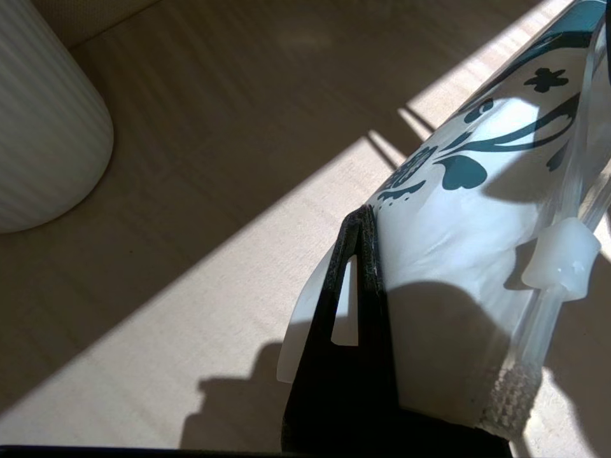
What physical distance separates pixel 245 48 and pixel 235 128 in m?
0.053

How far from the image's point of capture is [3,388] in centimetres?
17.9

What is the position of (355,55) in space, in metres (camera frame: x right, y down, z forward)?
(0.029, -0.100, 0.236)

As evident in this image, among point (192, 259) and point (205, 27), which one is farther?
point (205, 27)

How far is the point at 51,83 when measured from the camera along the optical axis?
16.6 cm

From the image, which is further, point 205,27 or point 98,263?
point 205,27

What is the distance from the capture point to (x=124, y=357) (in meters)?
0.181

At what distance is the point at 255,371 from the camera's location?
178 mm

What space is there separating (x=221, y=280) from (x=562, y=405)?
160mm

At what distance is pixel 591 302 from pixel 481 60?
14.5 cm

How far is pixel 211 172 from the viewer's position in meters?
0.212

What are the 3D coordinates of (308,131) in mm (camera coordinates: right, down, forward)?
(2, -51, 219)

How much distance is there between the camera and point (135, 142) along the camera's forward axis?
219 millimetres

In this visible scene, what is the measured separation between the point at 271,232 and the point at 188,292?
0.046 m

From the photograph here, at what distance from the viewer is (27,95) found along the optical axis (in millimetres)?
156

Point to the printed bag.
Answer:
(491, 210)

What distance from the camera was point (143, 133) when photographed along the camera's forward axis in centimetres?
22.1

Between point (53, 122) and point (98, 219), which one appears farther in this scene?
point (98, 219)
